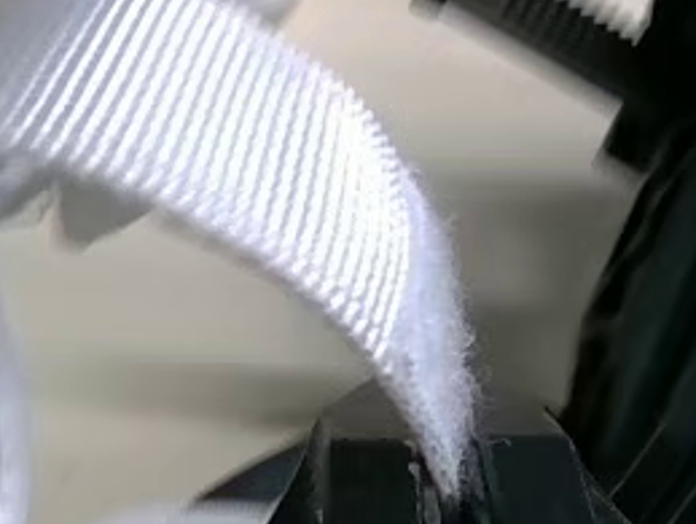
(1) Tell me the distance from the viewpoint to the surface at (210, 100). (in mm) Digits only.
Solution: 73
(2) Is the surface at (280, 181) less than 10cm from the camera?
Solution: yes
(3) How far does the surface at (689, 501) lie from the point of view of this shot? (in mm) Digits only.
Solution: 146
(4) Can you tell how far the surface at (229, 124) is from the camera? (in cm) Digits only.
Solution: 7.3
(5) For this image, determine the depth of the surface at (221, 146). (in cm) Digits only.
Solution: 7.1
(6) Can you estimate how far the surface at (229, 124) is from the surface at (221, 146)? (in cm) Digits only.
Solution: 0.2
